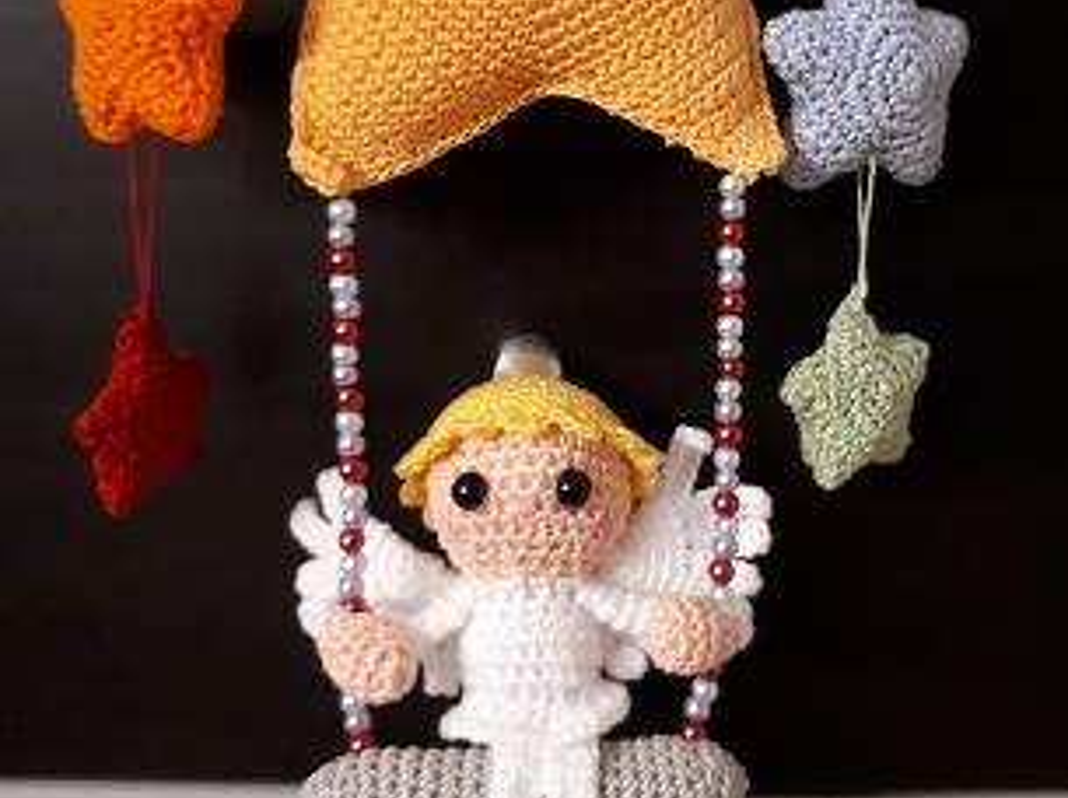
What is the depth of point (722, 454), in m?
0.329
